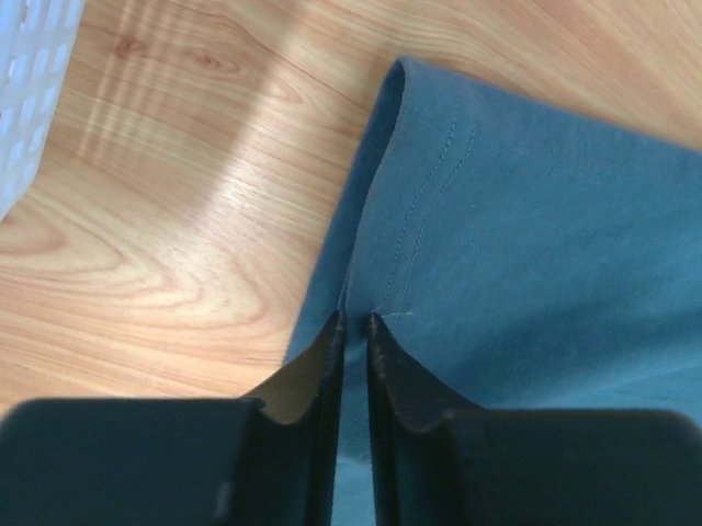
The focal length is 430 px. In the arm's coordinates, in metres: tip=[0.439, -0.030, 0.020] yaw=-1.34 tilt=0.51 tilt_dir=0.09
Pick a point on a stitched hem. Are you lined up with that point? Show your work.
Stitched hem: pixel (439, 176)
Going straight down, the gripper lands at: (353, 316)
Offset right in the image ≈ 0.027 m
Offset up in the image ≈ 0.050 m
Image right, in the arm's axes = (cos(yaw), sin(yaw)) = (cos(-1.34), sin(-1.34)) = (0.229, -0.973)
Image up, in the arm's axes = (-sin(yaw), cos(yaw)) = (0.973, 0.229)
Move = offset right × image right + offset up × image up = 0.027 × (0.229, -0.973) + 0.050 × (0.973, 0.229) = (0.055, -0.015) m
New position = tip + move = (0.439, -0.030) + (0.055, -0.015) = (0.494, -0.045) m
Length of the move = √(0.055² + (-0.015)²) = 0.057 m
Lined up (within 0.02 m)? 0.057 ≥ 0.02, so no
